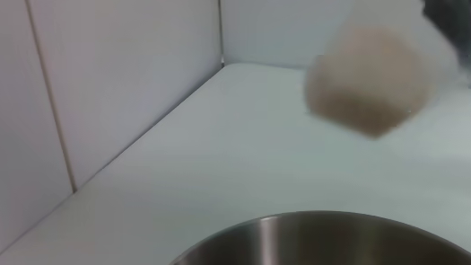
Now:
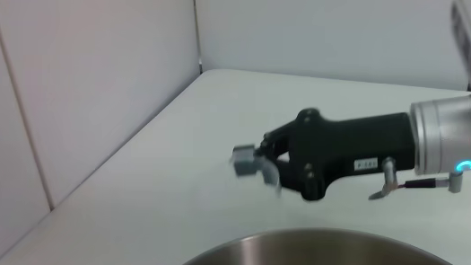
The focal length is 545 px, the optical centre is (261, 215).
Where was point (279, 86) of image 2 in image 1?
[297, 84]
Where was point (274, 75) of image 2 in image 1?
[292, 74]
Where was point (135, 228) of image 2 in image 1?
[154, 212]
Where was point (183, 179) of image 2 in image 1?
[202, 167]
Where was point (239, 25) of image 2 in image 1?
[260, 23]
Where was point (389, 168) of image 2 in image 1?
moved
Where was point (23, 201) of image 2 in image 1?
[48, 181]
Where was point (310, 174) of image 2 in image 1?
moved
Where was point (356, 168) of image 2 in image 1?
moved
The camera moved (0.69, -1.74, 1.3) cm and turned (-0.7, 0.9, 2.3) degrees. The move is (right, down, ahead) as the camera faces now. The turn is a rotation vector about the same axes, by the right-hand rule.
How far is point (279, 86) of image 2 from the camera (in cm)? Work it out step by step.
Match in image 1: (297, 84)
Lens distortion: small
Corrected for the turn = (297, 84) rotated by (0.7, -0.9, -2.3) degrees = (283, 76)
Shift in y = 76 − 86 = -10 px
Pixels from centre = 76 − 215 = -139 px
Depth = (focal length × move down − pixels from centre × move ahead) / shift = (545 × (-1.74) − (-139) × 1.3) / (-10) = (-948.3 − (-180.7)) / (-10) = -767.6 / (-10) = 76.8 cm
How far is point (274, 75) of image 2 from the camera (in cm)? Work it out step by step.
Match in image 1: (292, 74)
Lens distortion: small
Corrected for the turn = (292, 74) rotated by (0.7, -0.9, -2.3) degrees = (278, 66)
Shift in y = 66 − 75 = -9 px, too small to triangulate
Depth by eye ≈ 80.7 cm
